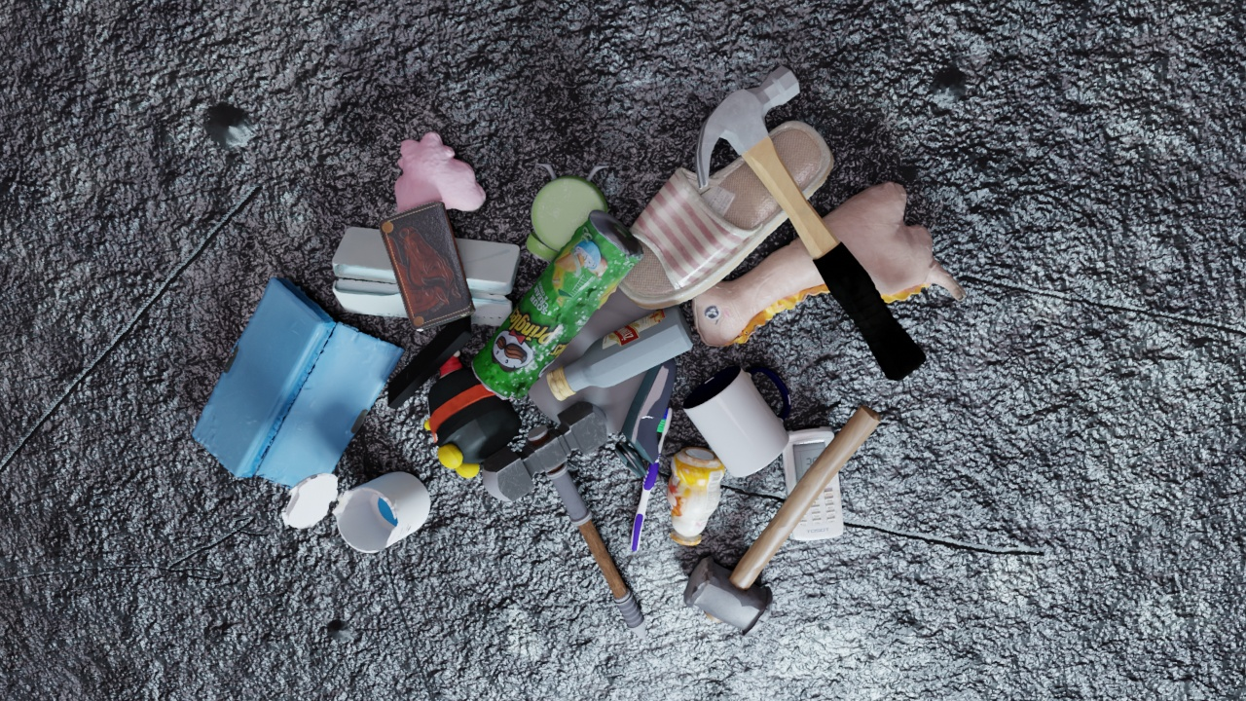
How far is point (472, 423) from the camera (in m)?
0.956
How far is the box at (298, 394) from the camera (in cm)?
102.6
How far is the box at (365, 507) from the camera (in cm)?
101.1
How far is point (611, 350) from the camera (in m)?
0.947
